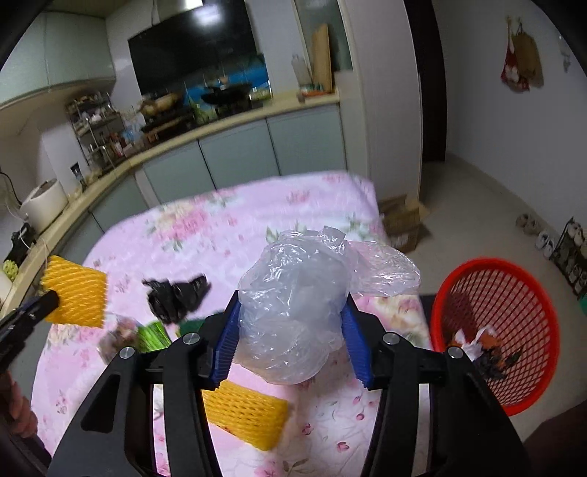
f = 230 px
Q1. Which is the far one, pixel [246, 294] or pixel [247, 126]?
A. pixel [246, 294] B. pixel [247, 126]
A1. B

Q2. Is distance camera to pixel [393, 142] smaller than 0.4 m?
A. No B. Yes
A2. A

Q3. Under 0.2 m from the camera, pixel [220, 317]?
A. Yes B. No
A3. A

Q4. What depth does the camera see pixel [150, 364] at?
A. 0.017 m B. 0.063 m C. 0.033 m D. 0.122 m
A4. B

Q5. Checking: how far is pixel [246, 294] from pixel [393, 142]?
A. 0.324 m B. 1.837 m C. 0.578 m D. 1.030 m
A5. D

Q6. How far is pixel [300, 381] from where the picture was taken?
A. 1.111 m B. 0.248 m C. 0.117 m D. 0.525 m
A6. C

